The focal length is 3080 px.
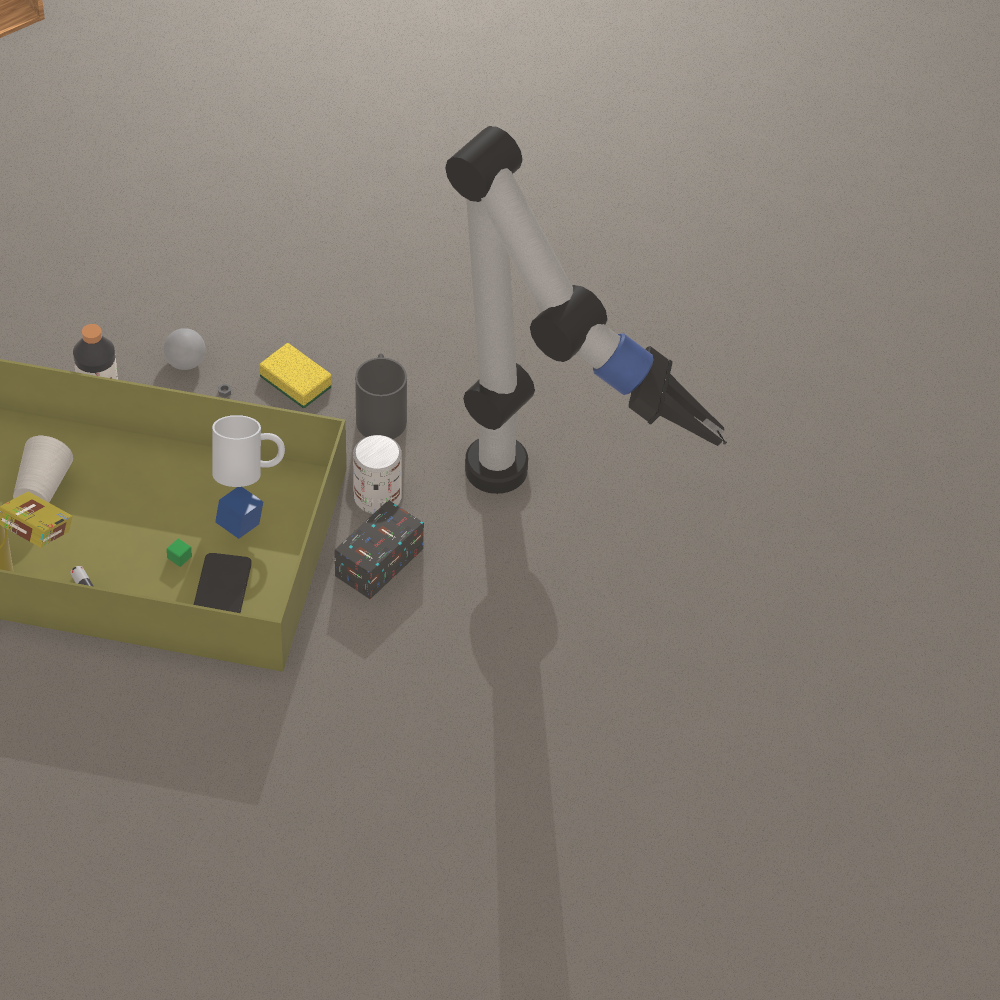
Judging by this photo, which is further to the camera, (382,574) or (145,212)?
(145,212)

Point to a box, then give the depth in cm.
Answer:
(379, 549), 463.8 cm

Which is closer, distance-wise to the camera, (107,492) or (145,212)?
(107,492)

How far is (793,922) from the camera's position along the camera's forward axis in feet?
14.18

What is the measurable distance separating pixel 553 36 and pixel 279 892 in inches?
71.76

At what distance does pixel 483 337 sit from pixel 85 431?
2.312 ft

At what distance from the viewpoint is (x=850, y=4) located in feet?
18.15

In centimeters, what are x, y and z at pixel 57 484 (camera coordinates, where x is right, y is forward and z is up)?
(-68.0, 473.2, 2.4)

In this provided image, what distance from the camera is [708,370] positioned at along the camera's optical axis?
4969 millimetres

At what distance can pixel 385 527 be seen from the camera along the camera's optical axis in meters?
4.66

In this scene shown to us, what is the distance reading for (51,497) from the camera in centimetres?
472.3

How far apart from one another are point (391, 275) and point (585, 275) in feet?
1.05

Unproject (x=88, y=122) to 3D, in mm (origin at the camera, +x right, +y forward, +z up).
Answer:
(-707, 5294, 648)

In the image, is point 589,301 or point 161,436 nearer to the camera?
point 589,301

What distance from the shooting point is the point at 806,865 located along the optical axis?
438.1cm

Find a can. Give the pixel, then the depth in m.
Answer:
(377,472), 4.681 m

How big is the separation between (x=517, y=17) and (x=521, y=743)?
156.6cm

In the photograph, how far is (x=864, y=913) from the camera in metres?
4.33

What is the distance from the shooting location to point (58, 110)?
209.07 inches
